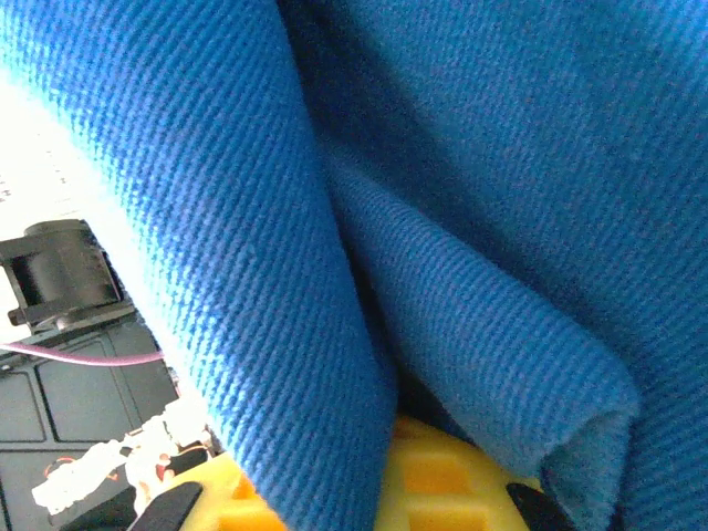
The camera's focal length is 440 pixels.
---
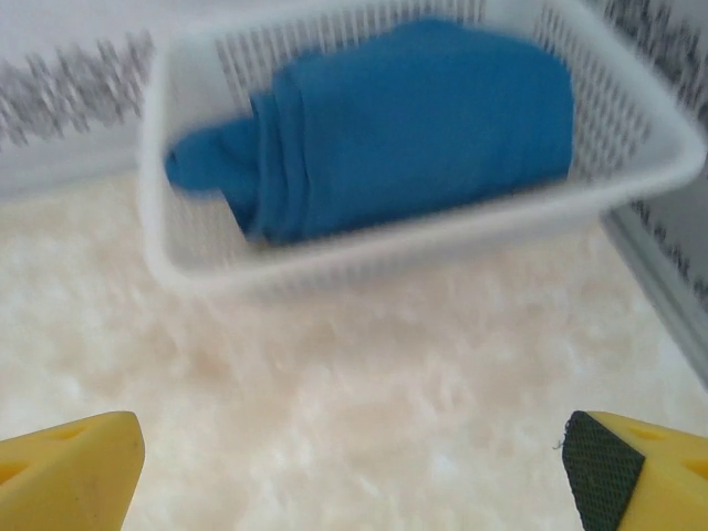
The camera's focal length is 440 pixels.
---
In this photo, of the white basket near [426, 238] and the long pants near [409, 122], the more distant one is the long pants.
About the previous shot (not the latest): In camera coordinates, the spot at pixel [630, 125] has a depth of 6.0 centimeters.
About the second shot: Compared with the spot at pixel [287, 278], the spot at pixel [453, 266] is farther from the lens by 10.6 centimeters.
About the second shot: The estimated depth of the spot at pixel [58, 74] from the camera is 37.5 centimeters.
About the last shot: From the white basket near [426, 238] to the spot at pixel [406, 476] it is 15.2 centimeters.
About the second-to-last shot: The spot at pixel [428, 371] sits 6.6 centimeters from the camera.
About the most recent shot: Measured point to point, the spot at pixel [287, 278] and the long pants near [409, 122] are 14.2 centimeters apart.
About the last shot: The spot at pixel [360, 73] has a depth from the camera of 29.8 centimeters.
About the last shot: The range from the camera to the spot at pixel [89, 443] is 7.7 centimeters.
